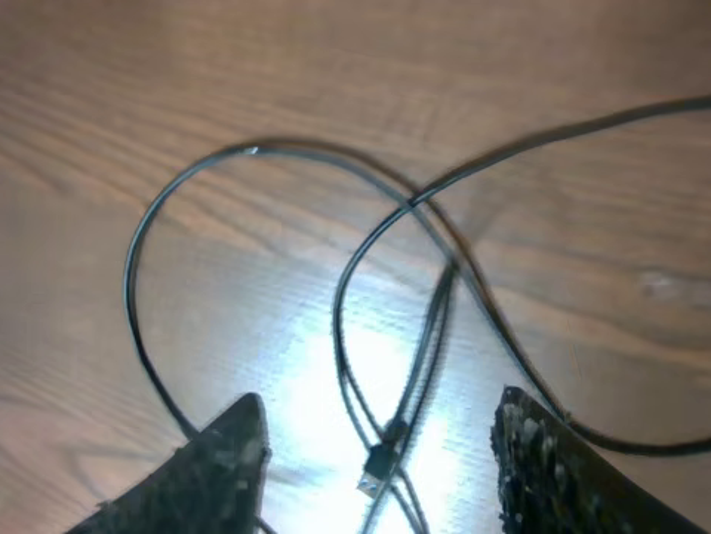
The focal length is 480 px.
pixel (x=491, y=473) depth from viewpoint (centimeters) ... 29.0
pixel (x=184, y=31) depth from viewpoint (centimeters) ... 29.4
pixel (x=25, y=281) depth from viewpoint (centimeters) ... 38.0
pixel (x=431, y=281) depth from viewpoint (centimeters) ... 27.7
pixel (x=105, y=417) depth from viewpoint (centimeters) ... 38.4
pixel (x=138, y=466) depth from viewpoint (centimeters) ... 38.4
